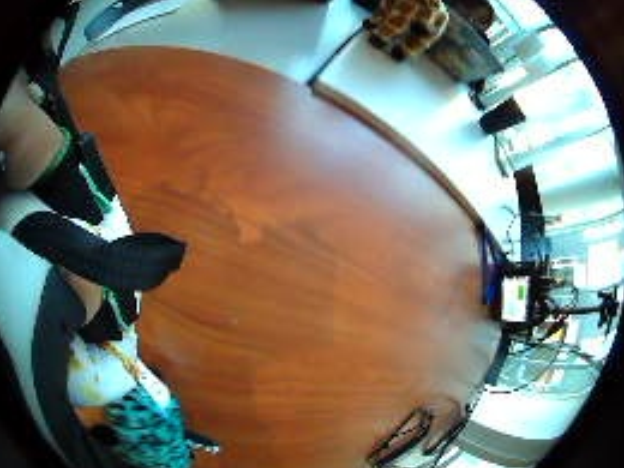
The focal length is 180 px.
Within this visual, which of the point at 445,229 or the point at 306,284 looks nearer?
the point at 306,284

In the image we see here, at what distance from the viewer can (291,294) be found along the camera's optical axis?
15.0 centimetres

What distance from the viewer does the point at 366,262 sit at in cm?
17.9

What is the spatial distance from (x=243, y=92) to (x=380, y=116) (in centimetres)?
16.8

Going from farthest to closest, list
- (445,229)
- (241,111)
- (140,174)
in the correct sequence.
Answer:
(445,229)
(241,111)
(140,174)

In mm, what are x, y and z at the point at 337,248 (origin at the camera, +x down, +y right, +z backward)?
(14, 24, -170)

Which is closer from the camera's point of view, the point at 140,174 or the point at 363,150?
the point at 140,174

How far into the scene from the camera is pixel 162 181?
0.124 metres

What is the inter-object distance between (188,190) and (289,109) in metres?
0.137

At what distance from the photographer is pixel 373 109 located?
19.7cm

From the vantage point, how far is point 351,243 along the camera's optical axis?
176mm

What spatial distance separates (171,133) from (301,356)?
24.6 centimetres

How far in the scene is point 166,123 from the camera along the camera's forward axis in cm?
12.9

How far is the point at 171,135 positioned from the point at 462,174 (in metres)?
0.404

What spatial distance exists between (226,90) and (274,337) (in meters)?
0.258

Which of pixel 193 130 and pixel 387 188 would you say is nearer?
pixel 193 130

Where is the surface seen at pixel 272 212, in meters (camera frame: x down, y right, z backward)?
(-0.019, -0.034, -0.154)

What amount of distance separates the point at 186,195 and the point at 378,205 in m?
0.190

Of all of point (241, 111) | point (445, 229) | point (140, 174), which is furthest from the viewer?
point (445, 229)

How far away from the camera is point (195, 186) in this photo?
13.4 centimetres

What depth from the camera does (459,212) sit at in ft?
0.852

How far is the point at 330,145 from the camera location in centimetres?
18.4

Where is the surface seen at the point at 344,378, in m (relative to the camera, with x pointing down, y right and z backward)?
(0.149, 0.036, -0.154)
